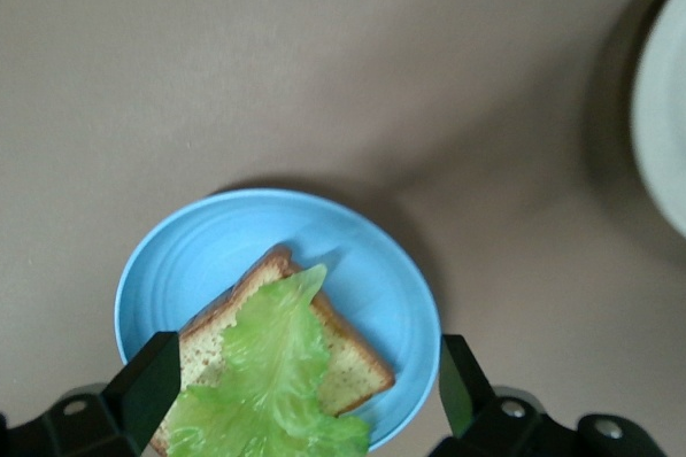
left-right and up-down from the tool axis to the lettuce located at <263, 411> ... left 0.034 m, down 0.079 m
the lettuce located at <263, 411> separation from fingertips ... 0.116 m
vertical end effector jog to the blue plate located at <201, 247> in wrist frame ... up 0.009 m
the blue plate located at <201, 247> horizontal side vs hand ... left
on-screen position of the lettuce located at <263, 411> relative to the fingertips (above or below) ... below
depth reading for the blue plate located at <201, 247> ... 0.267 m
